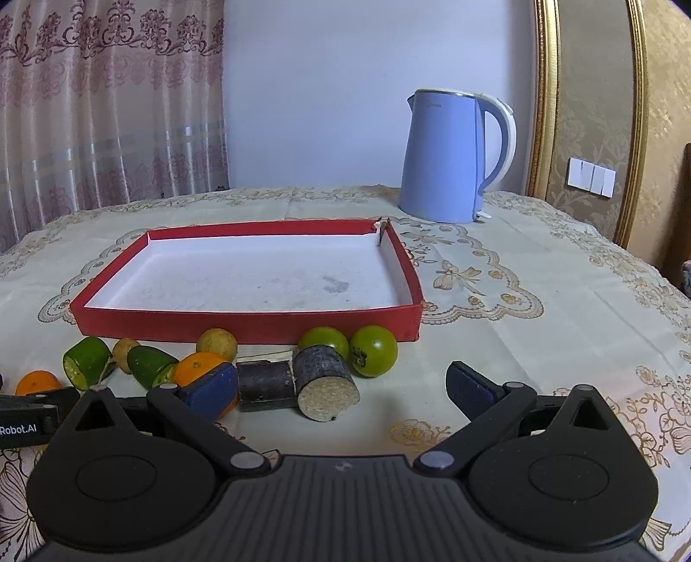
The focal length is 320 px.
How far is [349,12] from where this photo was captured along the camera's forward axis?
2.781ft

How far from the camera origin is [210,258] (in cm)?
36.4

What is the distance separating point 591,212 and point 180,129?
151.4 centimetres

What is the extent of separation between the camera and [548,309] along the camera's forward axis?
11.41 inches

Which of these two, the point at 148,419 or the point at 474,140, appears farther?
the point at 474,140

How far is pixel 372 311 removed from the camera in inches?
8.99

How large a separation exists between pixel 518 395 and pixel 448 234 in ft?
1.37

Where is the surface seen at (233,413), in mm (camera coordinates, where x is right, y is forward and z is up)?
(-67, 180, -77)

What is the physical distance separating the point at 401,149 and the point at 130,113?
0.97 metres

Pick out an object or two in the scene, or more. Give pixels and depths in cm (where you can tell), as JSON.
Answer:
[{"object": "orange", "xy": [197, 368]}, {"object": "tray", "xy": [251, 324], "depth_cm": 22.6}]

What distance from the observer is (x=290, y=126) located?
44.98 inches

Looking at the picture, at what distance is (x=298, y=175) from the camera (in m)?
1.24

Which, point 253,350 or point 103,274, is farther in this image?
point 103,274

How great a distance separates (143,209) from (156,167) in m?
0.58

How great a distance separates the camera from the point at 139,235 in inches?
17.80

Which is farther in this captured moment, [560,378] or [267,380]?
[560,378]

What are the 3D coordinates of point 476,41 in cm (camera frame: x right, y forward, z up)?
(43.5, 75.5, 80.1)

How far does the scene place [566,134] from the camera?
709mm
